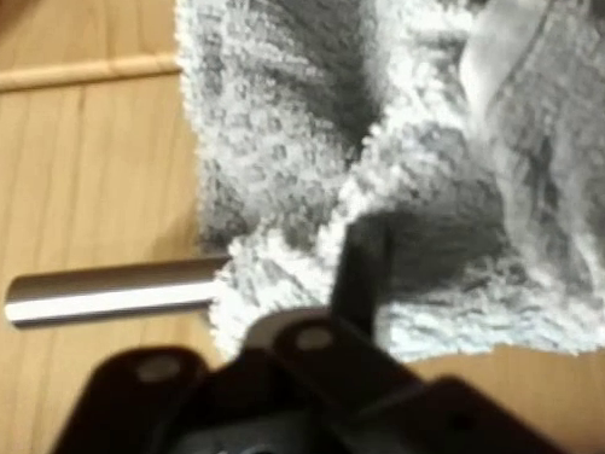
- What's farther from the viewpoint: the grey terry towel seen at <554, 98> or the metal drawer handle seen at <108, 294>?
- The metal drawer handle is the farther one.
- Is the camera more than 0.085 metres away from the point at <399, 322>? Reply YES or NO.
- YES.
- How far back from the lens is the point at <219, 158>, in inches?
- Estimated at 8.7 inches.
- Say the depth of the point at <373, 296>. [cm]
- The point at <373, 296> sits about 13.3 centimetres away.
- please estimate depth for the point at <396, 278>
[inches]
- It's about 6.2 inches away.
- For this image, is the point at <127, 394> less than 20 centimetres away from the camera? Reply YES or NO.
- YES.
